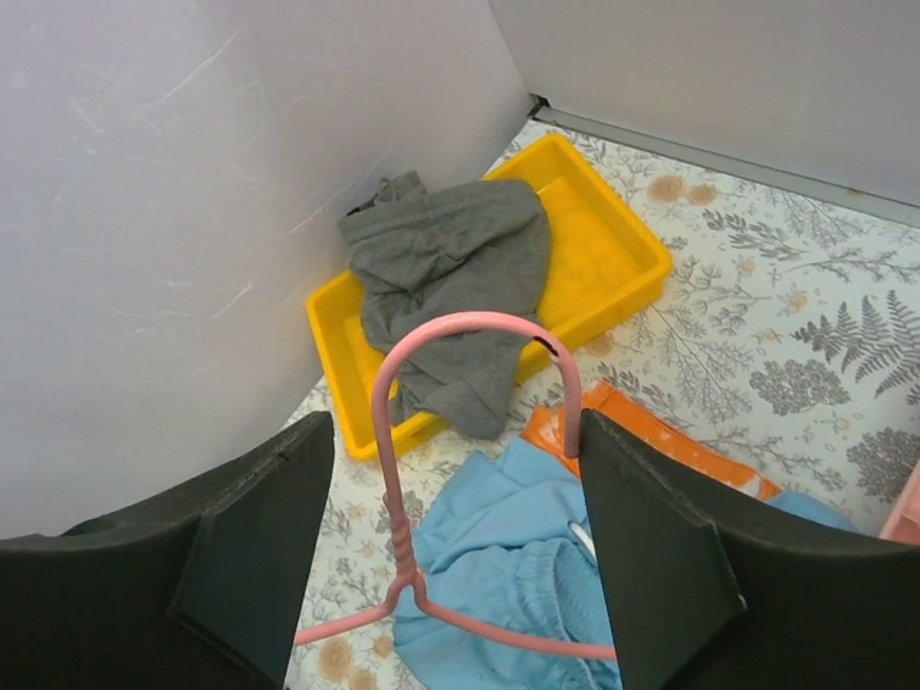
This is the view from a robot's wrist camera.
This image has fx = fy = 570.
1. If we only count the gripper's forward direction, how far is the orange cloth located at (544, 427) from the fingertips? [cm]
20.5 centimetres.
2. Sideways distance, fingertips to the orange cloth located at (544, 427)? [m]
Right: 0.079 metres.
